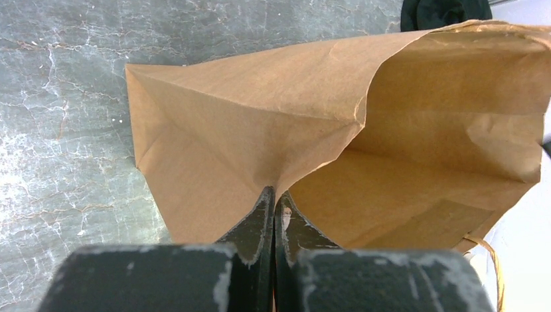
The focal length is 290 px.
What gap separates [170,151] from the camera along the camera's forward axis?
282 millimetres

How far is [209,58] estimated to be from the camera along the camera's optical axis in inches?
14.72

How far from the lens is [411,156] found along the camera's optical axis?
0.938 feet

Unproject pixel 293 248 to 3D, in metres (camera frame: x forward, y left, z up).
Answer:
(0.074, -0.005, -0.024)

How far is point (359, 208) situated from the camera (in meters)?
0.24

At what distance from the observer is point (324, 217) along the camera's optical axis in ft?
0.76

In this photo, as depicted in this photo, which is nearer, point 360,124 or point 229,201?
point 360,124

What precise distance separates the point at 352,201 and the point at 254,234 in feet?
0.58

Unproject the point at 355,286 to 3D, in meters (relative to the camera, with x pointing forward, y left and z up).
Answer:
(0.031, -0.009, -0.014)

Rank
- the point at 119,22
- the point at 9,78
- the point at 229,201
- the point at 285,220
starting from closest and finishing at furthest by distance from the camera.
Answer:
1. the point at 285,220
2. the point at 229,201
3. the point at 9,78
4. the point at 119,22

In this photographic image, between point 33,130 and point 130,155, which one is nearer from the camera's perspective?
point 33,130

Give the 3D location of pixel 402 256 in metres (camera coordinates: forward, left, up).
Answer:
(0.033, -0.015, -0.012)

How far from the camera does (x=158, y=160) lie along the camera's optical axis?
30.4cm

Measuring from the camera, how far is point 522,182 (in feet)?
0.74

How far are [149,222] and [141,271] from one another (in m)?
0.36

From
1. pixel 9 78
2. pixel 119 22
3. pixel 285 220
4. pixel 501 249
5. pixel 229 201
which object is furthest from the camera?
pixel 501 249

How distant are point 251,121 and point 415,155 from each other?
20.7 cm

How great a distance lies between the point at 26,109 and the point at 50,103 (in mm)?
20

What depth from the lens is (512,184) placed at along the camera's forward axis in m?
0.23

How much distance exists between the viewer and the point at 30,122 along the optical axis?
0.28 m

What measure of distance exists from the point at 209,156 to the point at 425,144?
0.20 m

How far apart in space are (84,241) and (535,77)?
0.44m

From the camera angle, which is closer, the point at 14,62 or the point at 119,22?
the point at 14,62
